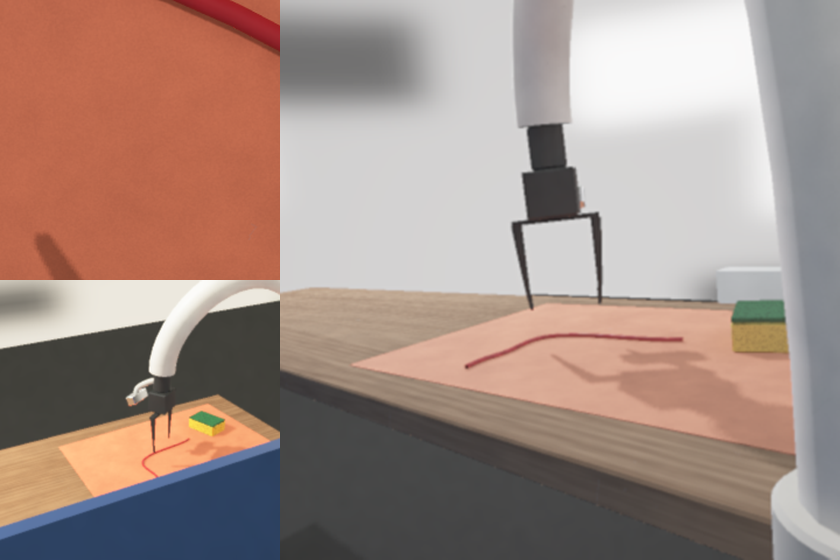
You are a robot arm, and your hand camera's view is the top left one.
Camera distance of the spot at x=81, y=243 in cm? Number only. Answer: 19.6
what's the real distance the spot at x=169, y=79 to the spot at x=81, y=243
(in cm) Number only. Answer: 5.5
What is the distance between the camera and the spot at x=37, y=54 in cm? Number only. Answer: 17.3
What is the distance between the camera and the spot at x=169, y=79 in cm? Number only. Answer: 17.9
